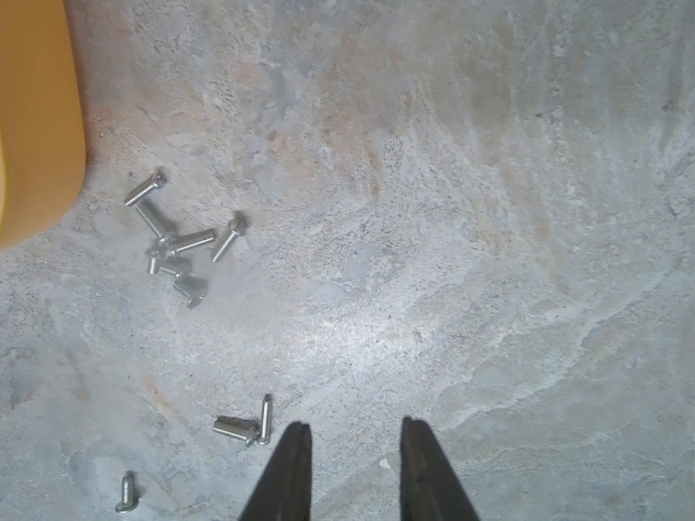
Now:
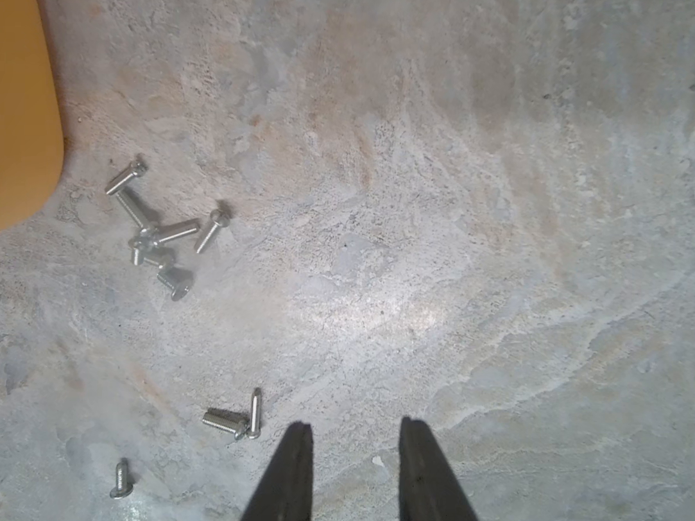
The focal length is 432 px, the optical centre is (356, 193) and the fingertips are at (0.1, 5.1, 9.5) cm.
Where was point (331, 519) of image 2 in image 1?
out of view
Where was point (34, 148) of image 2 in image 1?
[60, 160]
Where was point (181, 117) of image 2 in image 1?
[202, 132]
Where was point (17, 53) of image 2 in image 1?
[51, 70]
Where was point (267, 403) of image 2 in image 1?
[277, 409]
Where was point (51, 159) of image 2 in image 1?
[74, 171]
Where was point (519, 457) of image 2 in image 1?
[519, 454]
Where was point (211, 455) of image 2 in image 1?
[219, 465]
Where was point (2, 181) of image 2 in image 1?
[36, 189]
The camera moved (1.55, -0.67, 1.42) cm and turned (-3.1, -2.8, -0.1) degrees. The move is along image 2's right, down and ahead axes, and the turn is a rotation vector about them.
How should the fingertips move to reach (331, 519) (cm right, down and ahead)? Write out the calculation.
Match in image 1: out of view, so can't triangulate
Depth by eye ≈ 24.0 cm
Right of the camera ≈ -1.3 cm
Down from the camera ≈ 16.9 cm
Offset = (right, down, depth) - fingertips = (-1.3, 16.9, 24.0) - (0.1, 5.1, 9.5) = (-1.4, 11.8, 14.5) cm
Between the fingers? no
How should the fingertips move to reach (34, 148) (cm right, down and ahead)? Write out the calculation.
Match in image 1: (60, 160)
Lens distortion: small
Corrected for the turn = (60, 160) rotated by (3.1, 2.8, 0.1) degrees = (89, 137)
Parallax in x = 89 - 34 = 55 px
Pixels from centre = 89 - 356 = -267 px
Depth = (focal length * move right - pixels from centre * move ahead) / parallax = (432 * 1.55 - (-267) * 1.42) / 55 = (669.6 - (-379.14)) / 55 = 1048.74 / 55 = 19.1 cm
Right of the camera = (x - centre x) * depth / focal length = (34 - 356) * 19.1 / 432 = -14.2 cm
Down from the camera = (y - centre y) * depth / focal length = (148 - 193) * 19.1 / 432 = -2.0 cm
Offset = (right, down, depth) - fingertips = (-14.2, -2.0, 19.1) - (0.1, 5.1, 9.5) = (-14.3, -7.1, 9.6) cm
Between the fingers? no
